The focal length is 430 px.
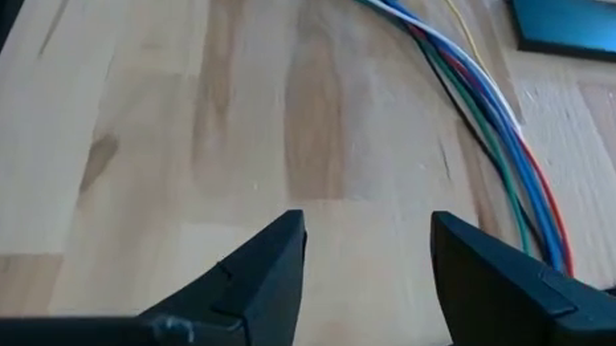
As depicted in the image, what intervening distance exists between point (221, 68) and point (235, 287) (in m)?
0.180

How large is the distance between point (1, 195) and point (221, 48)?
121 mm

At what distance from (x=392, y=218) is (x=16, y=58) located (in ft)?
0.653

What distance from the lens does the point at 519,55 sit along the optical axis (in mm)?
257

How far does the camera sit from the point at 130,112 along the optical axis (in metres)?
0.208

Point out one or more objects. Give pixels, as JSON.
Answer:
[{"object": "cables", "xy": [464, 64]}]

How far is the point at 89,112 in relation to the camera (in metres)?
0.206

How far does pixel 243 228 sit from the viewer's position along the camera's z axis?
0.186 metres

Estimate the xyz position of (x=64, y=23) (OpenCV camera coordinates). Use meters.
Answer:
(-0.129, -0.079, 0.230)

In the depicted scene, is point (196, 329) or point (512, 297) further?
point (512, 297)

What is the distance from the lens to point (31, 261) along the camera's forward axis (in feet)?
0.563

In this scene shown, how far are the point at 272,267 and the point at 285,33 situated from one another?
196 millimetres

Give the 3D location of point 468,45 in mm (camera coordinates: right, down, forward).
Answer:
(99, -78, 256)

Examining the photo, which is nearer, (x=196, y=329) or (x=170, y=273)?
(x=196, y=329)

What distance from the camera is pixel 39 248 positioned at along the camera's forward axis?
6.85 inches

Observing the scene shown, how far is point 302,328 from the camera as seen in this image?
0.557 ft

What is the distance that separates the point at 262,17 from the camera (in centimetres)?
24.8

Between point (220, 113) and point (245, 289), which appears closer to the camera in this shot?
point (245, 289)
